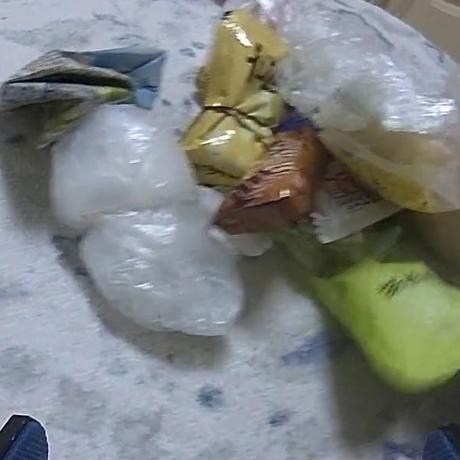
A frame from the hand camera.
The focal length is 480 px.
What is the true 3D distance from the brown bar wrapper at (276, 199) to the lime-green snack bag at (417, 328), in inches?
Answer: 2.5 inches
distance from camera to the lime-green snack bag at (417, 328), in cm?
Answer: 14.9 centimeters
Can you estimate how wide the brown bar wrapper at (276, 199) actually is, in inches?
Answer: 0.9 inches
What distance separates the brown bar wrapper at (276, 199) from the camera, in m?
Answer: 0.149 meters
